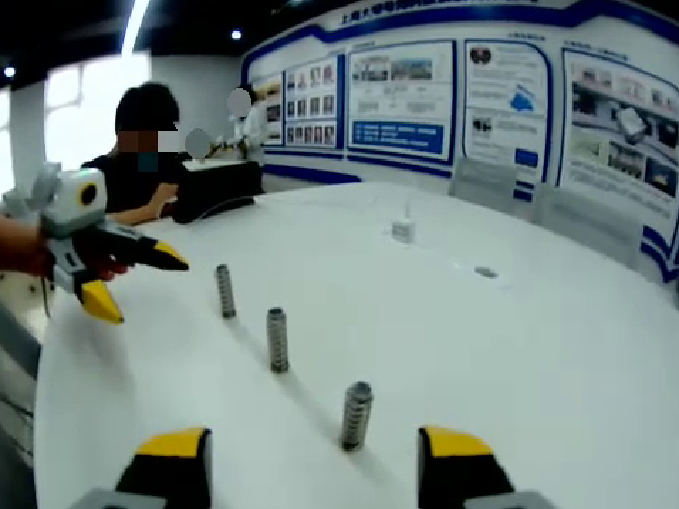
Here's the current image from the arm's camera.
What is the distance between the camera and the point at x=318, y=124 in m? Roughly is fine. 3.2
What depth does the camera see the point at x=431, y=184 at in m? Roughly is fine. 2.3
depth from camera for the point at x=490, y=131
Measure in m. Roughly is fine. 1.8
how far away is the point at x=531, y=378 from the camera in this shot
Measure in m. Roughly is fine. 0.2
